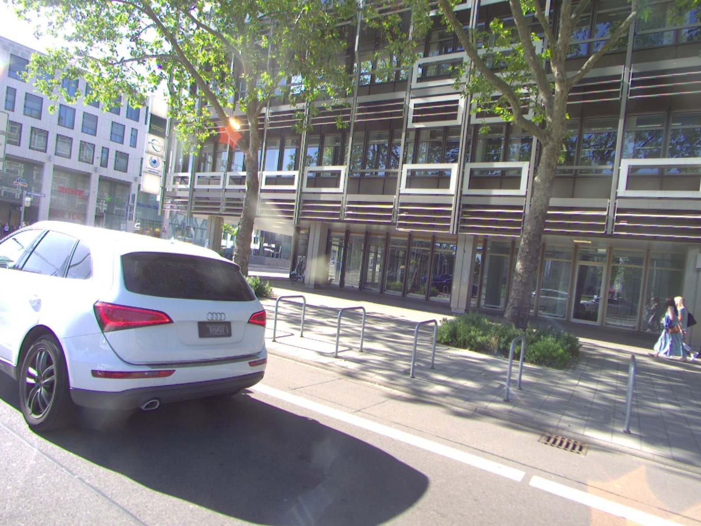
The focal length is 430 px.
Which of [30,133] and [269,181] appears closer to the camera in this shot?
[269,181]

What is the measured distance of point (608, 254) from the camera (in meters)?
16.6

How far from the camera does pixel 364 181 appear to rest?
19.2 meters

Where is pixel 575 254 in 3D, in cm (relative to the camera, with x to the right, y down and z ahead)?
(913, -34, 1718)

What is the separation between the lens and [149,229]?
221ft

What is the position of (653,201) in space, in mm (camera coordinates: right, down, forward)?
(8976, -1745, 12457)

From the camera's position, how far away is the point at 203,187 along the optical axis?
920 inches

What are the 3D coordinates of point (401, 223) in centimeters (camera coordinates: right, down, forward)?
(201, -149, 1685)

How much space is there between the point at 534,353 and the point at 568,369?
0.71m

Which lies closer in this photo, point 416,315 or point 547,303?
point 416,315

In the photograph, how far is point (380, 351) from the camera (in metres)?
8.57

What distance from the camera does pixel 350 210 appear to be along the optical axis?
63.7ft

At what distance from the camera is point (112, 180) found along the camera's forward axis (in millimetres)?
61562

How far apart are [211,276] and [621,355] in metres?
11.0

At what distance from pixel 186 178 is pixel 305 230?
7772 millimetres

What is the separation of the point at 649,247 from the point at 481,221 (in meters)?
6.39

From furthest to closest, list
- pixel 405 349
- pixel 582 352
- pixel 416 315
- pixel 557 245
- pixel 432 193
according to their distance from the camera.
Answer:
pixel 557 245 > pixel 432 193 > pixel 416 315 > pixel 582 352 > pixel 405 349

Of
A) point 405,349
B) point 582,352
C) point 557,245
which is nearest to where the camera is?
point 405,349

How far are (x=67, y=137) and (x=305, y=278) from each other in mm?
47794

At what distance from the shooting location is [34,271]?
4099mm

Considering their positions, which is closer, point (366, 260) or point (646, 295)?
point (646, 295)

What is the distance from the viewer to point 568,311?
56.6ft

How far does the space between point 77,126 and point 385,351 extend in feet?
202
